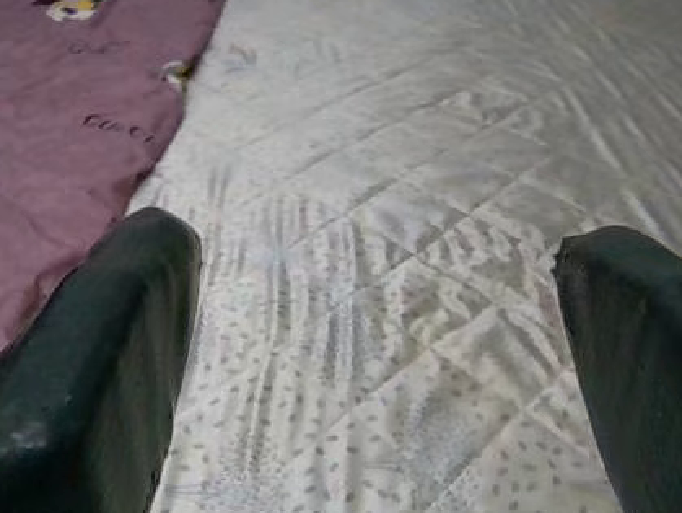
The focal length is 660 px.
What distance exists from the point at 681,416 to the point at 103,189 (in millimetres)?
721

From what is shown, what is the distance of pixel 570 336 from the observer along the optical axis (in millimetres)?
104

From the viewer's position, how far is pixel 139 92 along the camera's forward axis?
0.880 m

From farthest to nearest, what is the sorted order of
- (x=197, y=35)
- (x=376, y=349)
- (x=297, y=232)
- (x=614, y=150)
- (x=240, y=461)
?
(x=197, y=35)
(x=614, y=150)
(x=297, y=232)
(x=376, y=349)
(x=240, y=461)

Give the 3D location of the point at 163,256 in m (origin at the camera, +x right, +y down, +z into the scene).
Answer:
(-0.023, 0.000, 0.084)

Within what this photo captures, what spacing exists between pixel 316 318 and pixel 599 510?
27.5cm

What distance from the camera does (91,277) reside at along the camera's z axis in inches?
2.93

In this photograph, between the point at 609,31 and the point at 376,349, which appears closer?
the point at 376,349

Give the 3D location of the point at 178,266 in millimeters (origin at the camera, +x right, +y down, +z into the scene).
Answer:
(-22, 1, 89)

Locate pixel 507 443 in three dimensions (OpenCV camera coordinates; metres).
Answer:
(0.127, 0.144, 0.525)

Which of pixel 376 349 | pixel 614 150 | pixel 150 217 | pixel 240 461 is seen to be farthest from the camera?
pixel 614 150

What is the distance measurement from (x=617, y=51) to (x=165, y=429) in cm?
114.8

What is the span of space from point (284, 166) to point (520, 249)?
295mm

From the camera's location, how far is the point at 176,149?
832 millimetres

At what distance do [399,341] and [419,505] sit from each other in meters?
0.154

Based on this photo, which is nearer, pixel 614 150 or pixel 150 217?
pixel 150 217

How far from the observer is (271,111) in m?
0.906

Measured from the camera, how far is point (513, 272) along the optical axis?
2.197 feet

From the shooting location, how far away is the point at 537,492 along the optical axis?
1.626 feet

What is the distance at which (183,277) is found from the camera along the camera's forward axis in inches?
3.59

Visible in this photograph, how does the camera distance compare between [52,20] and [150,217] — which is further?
[52,20]

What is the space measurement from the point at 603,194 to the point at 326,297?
360 mm

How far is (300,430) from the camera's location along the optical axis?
531 mm
